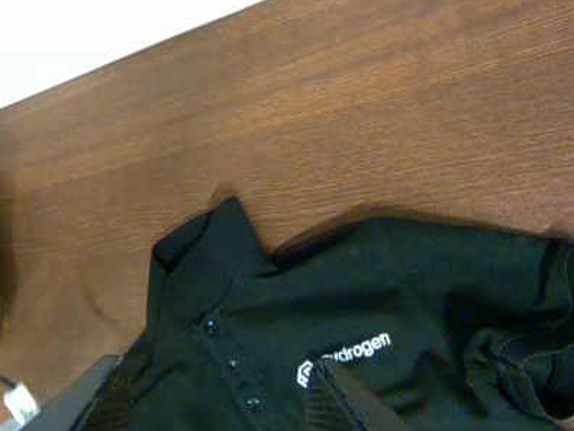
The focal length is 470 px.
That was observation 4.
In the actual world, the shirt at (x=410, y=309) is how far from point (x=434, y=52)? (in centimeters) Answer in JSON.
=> {"answer_cm": 22.3}
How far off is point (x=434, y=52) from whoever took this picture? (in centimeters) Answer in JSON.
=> {"answer_cm": 43.2}
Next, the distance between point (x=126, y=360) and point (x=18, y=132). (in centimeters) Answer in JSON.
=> {"answer_cm": 38.7}
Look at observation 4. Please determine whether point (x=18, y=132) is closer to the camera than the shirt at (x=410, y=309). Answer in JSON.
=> {"answer": false}
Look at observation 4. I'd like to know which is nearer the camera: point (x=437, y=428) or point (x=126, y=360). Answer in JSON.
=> {"answer": "point (x=437, y=428)"}
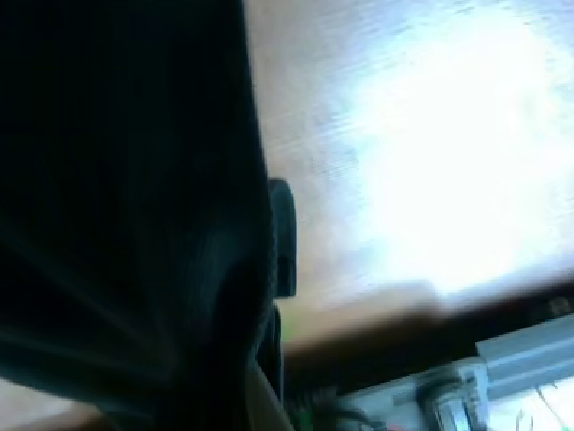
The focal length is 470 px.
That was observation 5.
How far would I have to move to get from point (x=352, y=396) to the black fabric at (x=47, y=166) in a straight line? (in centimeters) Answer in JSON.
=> {"answer_cm": 19.2}
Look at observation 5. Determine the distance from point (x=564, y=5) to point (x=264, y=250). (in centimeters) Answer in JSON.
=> {"answer_cm": 14.9}
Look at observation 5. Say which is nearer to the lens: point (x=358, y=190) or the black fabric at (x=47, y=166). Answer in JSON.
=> {"answer": "black fabric at (x=47, y=166)"}
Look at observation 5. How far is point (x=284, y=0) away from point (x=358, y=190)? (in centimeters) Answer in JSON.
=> {"answer_cm": 9.0}
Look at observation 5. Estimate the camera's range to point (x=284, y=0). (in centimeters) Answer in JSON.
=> {"answer_cm": 16.6}
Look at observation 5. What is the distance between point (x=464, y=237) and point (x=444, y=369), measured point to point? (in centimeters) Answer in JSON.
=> {"answer_cm": 7.1}
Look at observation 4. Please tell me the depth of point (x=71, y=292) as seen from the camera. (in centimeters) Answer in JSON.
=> {"answer_cm": 54.6}
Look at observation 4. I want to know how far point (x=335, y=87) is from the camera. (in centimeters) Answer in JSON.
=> {"answer_cm": 46.2}
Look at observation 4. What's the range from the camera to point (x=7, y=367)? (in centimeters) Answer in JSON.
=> {"answer_cm": 56.7}
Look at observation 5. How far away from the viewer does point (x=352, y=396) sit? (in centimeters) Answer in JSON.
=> {"answer_cm": 25.8}
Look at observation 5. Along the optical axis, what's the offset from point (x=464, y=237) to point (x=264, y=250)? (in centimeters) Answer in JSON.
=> {"answer_cm": -4.8}
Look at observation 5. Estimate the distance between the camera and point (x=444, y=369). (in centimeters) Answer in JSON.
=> {"answer_cm": 26.2}
